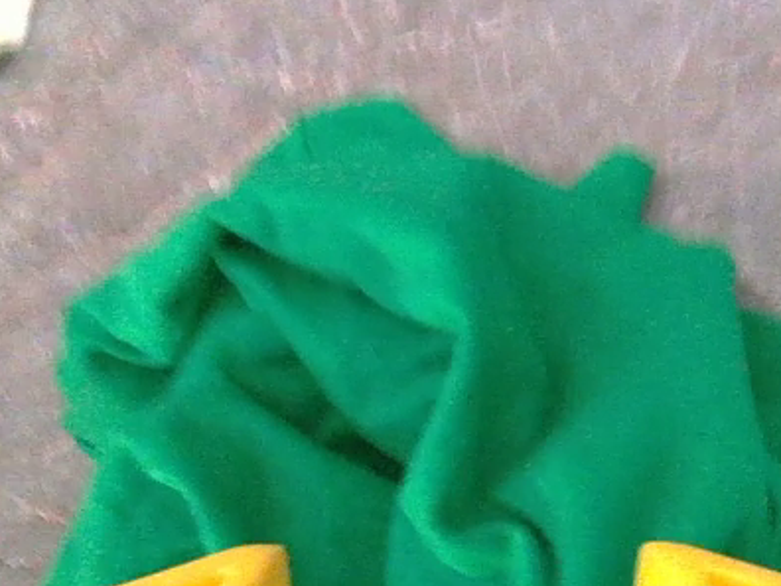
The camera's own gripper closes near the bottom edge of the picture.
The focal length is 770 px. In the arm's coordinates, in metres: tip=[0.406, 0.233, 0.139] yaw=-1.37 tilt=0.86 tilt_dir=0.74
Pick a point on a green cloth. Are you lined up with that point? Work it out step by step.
Green cloth: pixel (415, 364)
Going straight down, the gripper lands at: (591, 555)
Gap right in the picture ≈ -0.051 m
Gap up in the picture ≈ 0.040 m
Picture right, in the arm's axes = (cos(yaw), sin(yaw)) = (cos(-1.37), sin(-1.37)) = (0.199, -0.980)
Picture up, in the arm's axes = (-sin(yaw), cos(yaw)) = (0.980, 0.199)
Move = gap right * picture right + gap up * picture up = -0.051 * (0.199, -0.980) + 0.040 * (0.980, 0.199) = (0.029, 0.058) m
New position = tip + move = (0.406, 0.233) + (0.029, 0.058) = (0.435, 0.291) m
Length of the move = sqrt(0.029^2 + 0.058^2) = 0.065 m
Lined up (within 0.02 m)? 0.065 >= 0.02, so no
